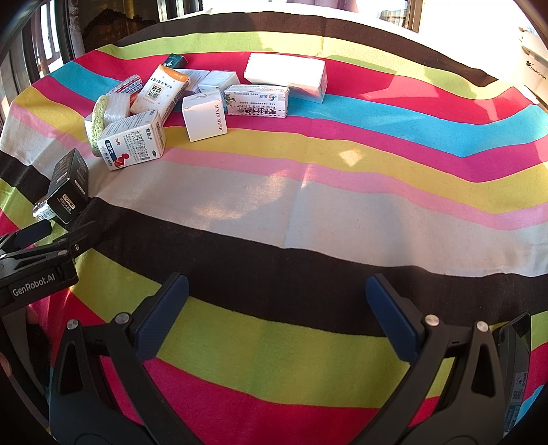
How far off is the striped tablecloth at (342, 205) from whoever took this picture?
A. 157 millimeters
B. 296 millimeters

A

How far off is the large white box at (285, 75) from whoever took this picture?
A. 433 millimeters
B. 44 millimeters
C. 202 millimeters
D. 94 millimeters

C

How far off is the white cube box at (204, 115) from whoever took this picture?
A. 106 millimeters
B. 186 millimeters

B

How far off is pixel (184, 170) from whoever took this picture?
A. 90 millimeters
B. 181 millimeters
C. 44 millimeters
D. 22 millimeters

B

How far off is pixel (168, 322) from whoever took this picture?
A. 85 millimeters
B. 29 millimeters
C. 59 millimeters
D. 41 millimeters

A

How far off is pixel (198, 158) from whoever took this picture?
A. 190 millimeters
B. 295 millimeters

A

